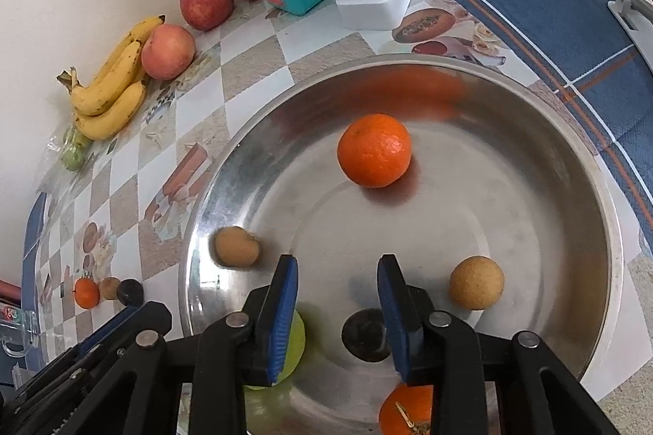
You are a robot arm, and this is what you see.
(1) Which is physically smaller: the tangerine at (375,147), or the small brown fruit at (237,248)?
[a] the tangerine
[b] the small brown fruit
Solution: b
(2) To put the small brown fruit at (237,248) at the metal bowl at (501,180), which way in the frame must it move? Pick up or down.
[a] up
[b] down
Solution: a
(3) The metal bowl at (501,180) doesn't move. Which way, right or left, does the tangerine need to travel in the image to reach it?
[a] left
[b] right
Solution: b
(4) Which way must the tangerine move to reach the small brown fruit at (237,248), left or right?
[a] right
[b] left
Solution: b
